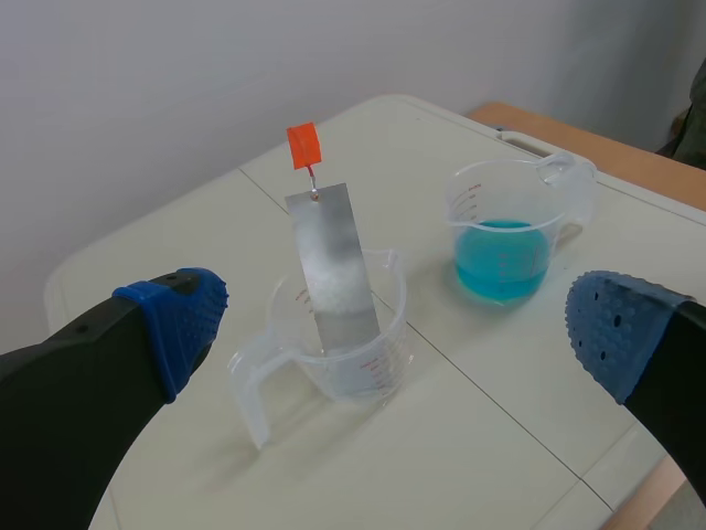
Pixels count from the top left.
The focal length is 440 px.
I need to know if the metal plate @ <332, 266> is closer than 600 mm to the camera.
Yep.

I want to know how far the point at <434, 499> is from the camera. Measure in mm.
274

what is distance of the point at <387, 265> to the camera
Measure in mm.
423

